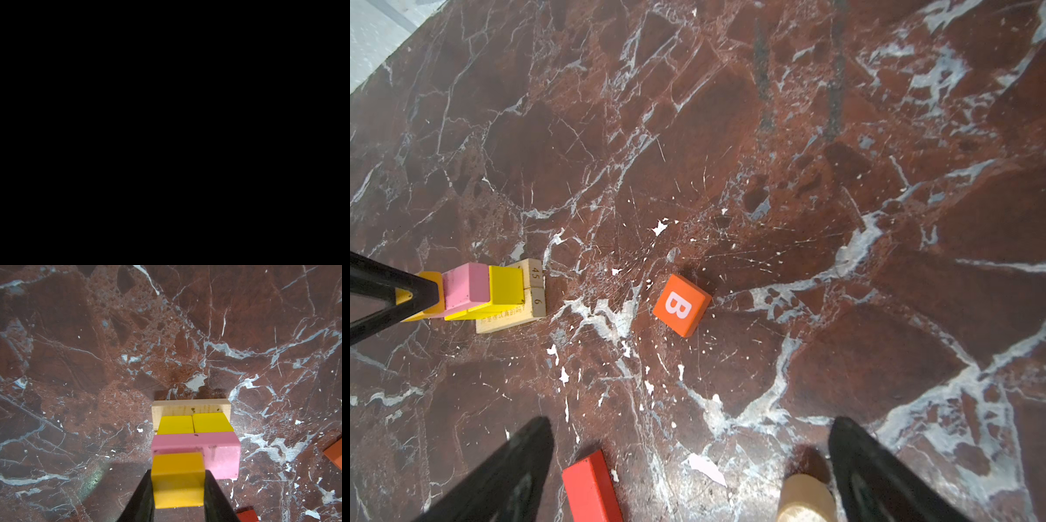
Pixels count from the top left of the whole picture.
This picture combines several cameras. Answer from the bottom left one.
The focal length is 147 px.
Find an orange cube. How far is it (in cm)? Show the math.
Pixel: (177, 478)
Edge pixels: (152, 482), (204, 478)
Apparent size = √((204 - 152)² + (482 - 478)²) = 52 px
Actual size ≈ 3.0 cm
Depth = focal length × actual size / apparent size = 147 × 3.0 / 52 = 8.5 cm
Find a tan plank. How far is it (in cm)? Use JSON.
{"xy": [189, 406], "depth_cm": 13.8}
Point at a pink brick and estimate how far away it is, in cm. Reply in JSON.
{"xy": [219, 453], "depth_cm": 9.9}
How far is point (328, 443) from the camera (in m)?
0.168
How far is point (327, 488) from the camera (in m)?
0.189
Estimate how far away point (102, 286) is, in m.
0.120
